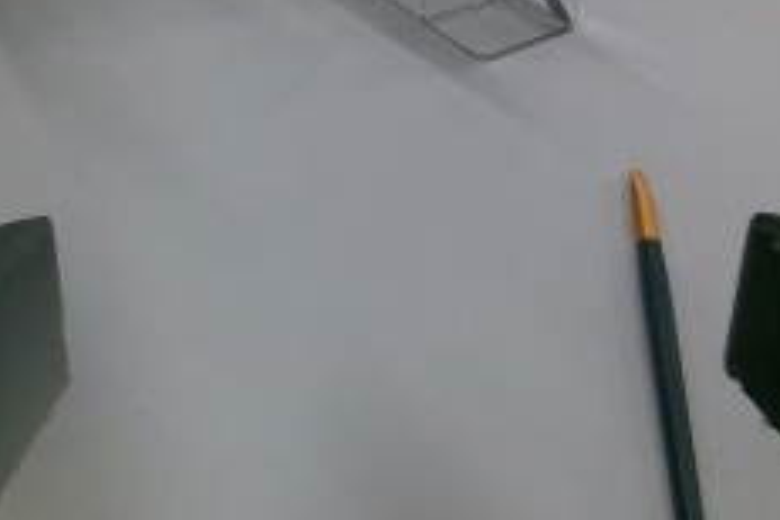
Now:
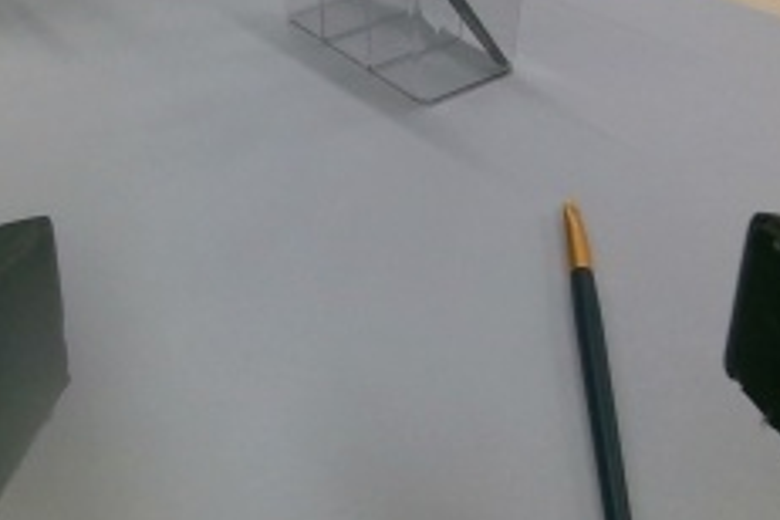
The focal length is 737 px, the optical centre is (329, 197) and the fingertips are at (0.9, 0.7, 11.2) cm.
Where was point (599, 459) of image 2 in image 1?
[668, 446]
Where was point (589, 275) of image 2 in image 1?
[657, 247]
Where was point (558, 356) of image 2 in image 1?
[623, 332]
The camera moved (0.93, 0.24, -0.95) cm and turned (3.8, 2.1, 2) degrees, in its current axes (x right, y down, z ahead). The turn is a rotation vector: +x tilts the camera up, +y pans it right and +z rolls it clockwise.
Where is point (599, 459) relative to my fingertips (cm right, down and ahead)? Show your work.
Match in image 1: (668, 446)
Lens distortion: small
Without the rotation = (668, 446) rotated by (-3.8, -2.1, -2) degrees = (653, 485)
Disparity in x = 653 − 599 = 54 px
Pixels from centre = 653 − 329 = 324 px
Depth = (focal length × move right − pixels from centre × move ahead) / disparity = (737 × 0.93 − 324 × (-0.95)) / 54 = (685.41 − (-307.8)) / 54 = 993.21 / 54 = 18.4 cm
Right of the camera = (x − centre x) × depth / focal length = (599 − 329) × 18.4 / 737 = 6.7 cm
Down from the camera = (y − centre y) × depth / focal length = (459 − 197) × 18.4 / 737 = 6.5 cm
Offset = (right, down, depth) − fingertips = (6.7, 6.5, 18.4) − (0.9, 0.7, 11.2) = (5.8, 5.8, 7.2) cm
Between the fingers? no
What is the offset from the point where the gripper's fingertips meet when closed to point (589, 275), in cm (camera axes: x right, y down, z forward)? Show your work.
Match in image 1: (657, 247)
Lens distortion: small
Without the rotation = (657, 247) rotated by (-3.8, -2.1, -2) degrees = (629, 284)
Disparity in x = 629 − 589 = 40 px
Pixels from centre = 629 − 329 = 300 px
Depth = (focal length × move right − pixels from centre × move ahead) / disparity = (737 × 0.93 − 300 × (-0.95)) / 40 = (685.41 − (-285)) / 40 = 970.41 / 40 = 24.3 cm
Right of the camera = (x − centre x) × depth / focal length = (589 − 329) × 24.3 / 737 = 8.6 cm
Down from the camera = (y − centre y) × depth / focal length = (275 − 197) × 24.3 / 737 = 2.6 cm
Offset = (right, down, depth) − fingertips = (8.6, 2.6, 24.3) − (0.9, 0.7, 11.2) = (7.7, 1.9, 13.1) cm
Between the fingers? no
